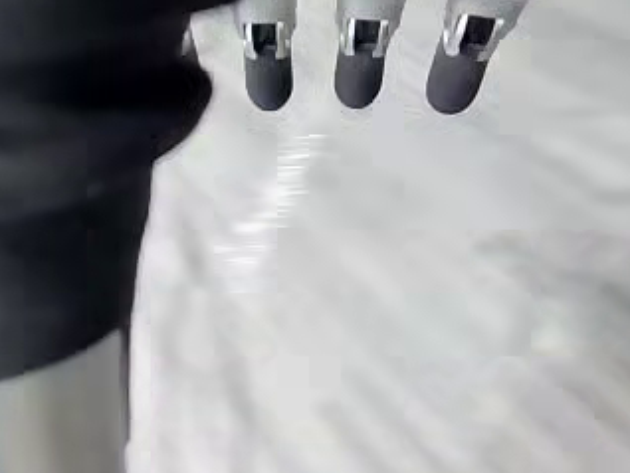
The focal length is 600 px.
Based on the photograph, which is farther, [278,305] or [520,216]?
[278,305]

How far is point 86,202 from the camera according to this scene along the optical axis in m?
0.071

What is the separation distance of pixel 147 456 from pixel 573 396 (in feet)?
2.021

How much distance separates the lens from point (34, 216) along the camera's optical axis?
0.068 m

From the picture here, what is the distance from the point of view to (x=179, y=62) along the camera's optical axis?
6.6 cm

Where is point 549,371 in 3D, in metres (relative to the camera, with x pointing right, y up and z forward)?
(0.216, -0.125, 0.586)

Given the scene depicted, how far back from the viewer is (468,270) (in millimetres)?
635

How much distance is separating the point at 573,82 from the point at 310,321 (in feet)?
1.268

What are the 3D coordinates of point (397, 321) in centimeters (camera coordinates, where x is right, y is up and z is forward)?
(8.9, -9.4, 67.6)

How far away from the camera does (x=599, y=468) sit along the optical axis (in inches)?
22.01

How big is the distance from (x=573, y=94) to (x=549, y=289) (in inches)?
7.34

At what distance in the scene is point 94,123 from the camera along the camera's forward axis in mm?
61

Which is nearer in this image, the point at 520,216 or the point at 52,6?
the point at 52,6

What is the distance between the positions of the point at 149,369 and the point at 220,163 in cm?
33.7

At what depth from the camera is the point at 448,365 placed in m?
0.640

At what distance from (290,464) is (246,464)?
73 millimetres

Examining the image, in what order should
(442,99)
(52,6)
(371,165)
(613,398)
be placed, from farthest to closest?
(371,165) > (613,398) > (442,99) > (52,6)

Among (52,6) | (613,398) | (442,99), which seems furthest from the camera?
(613,398)

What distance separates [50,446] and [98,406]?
11mm

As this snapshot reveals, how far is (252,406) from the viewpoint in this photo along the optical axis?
789 mm

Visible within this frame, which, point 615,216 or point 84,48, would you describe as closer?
point 84,48

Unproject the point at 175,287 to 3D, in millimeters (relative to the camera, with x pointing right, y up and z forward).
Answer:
(-210, -77, 885)

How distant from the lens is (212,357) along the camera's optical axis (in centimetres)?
83.6
